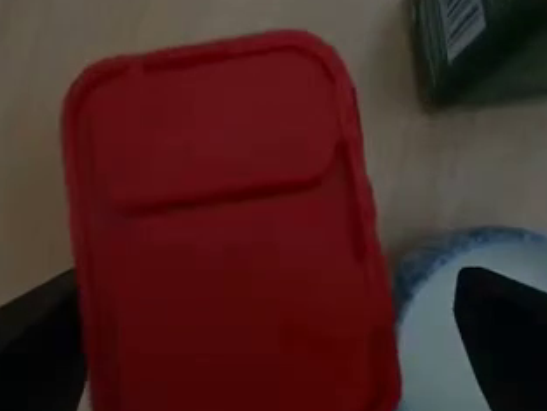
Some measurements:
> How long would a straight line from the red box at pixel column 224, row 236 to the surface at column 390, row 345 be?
29 mm
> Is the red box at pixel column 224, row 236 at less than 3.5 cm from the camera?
no
